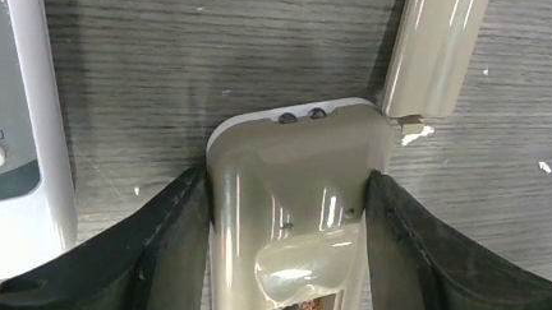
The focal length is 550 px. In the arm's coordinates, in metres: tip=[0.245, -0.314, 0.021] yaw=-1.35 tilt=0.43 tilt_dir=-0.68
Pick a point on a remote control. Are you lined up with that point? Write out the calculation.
Remote control: at (299, 144)
Where the gripper would land: (282, 185)
Offset right in the image ≈ 0.001 m
Offset up in the image ≈ 0.020 m
Image right, in the arm's axes = (cos(yaw), sin(yaw)) = (cos(-1.35), sin(-1.35)) = (0.219, -0.976)
Image up, in the arm's axes = (-sin(yaw), cos(yaw)) = (0.976, 0.219)
Move = offset right × image right + offset up × image up = 0.001 × (0.219, -0.976) + 0.020 × (0.976, 0.219) = (0.020, 0.003) m
Target = tip + move = (0.245, -0.314) + (0.020, 0.003) = (0.265, -0.311) m
Distance to move = √(0.020² + 0.003²) = 0.02022 m
Lined up (within 0.02 m)? 0.02022 ≥ 0.02, so no
